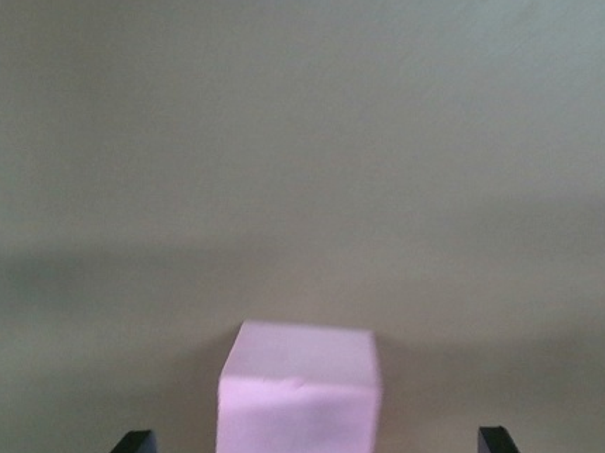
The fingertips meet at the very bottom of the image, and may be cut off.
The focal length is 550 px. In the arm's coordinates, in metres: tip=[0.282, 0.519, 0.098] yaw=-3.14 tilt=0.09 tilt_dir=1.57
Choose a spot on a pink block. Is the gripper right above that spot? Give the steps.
Pink block: pixel (298, 421)
Spot straight below the gripper: (326, 375)
Gap right in the picture ~ -0.011 m
Gap up in the picture ~ -0.015 m
Picture right, in the arm's axes = (cos(yaw), sin(yaw)) = (cos(-3.14), sin(-3.14)) = (-1.000, -0.002)
Picture up, in the arm's axes = (-sin(yaw), cos(yaw)) = (0.002, -1.000)
Move = gap right * picture right + gap up * picture up = -0.011 * (-1.000, -0.002) + (-0.015) * (0.002, -1.000) = (0.011, 0.015) m
Goal = tip + move = (0.282, 0.519) + (0.011, 0.015) = (0.293, 0.534) m
Length of the move = sqrt(0.011**2 + 0.015**2) = 0.019 m
Lined up (within 0.02 m)? 0.019 < 0.02, so yes
